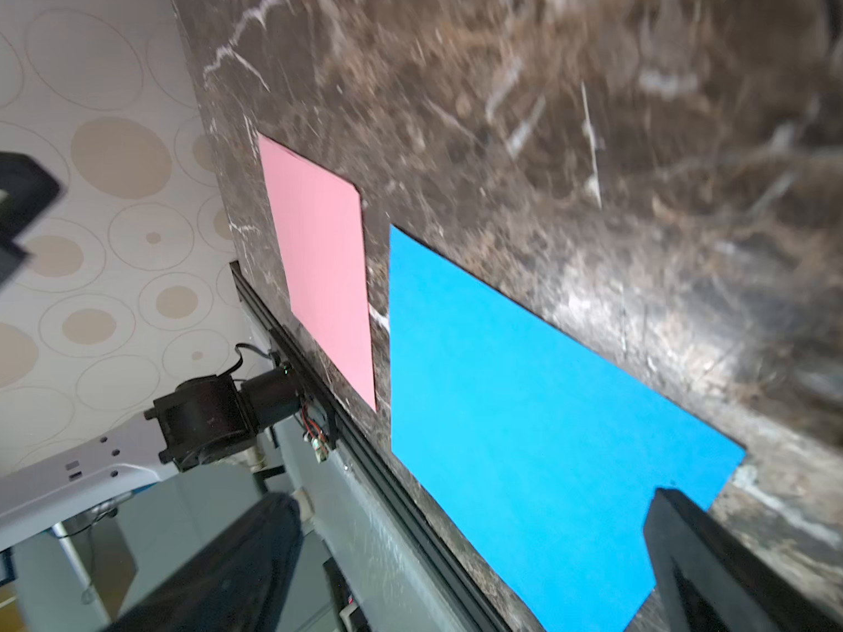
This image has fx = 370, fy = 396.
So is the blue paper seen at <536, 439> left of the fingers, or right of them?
right

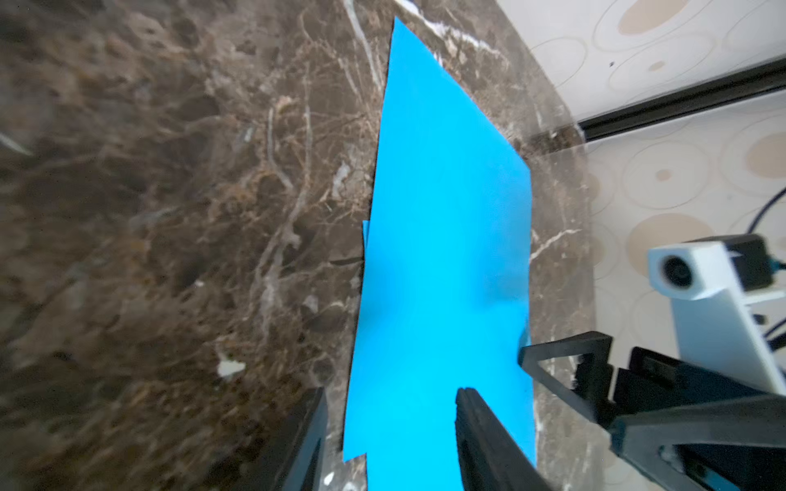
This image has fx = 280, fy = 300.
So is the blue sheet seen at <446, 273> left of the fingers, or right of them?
right

